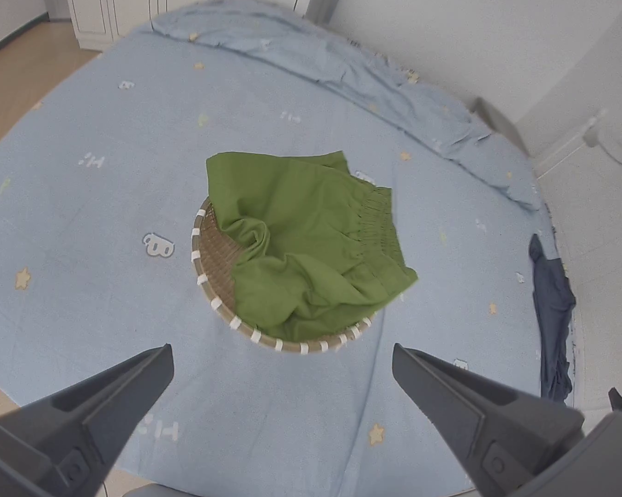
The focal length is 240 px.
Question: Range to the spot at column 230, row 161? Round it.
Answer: Looks like 27 centimetres.

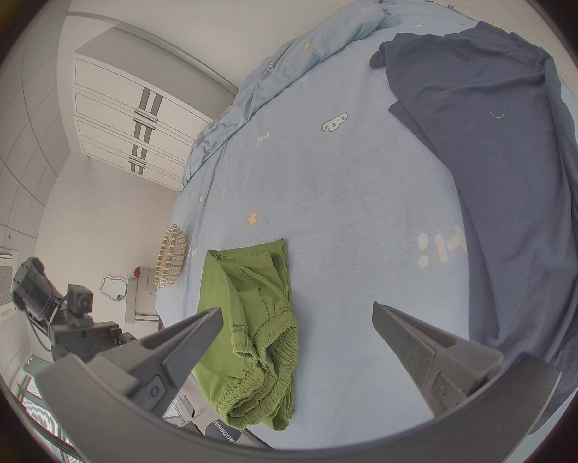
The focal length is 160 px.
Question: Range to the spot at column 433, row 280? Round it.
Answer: Looks like 11 centimetres.

